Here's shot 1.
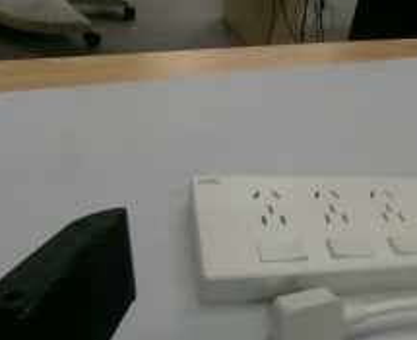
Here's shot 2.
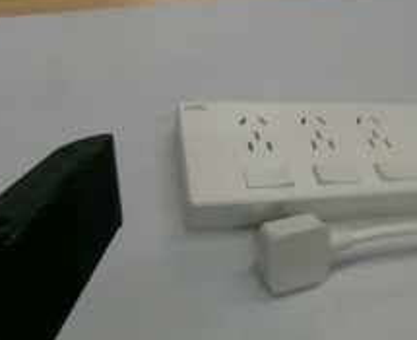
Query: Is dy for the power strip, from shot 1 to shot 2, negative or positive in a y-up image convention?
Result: Positive
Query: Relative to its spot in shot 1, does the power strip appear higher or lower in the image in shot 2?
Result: Higher
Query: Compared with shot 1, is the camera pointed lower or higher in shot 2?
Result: Lower
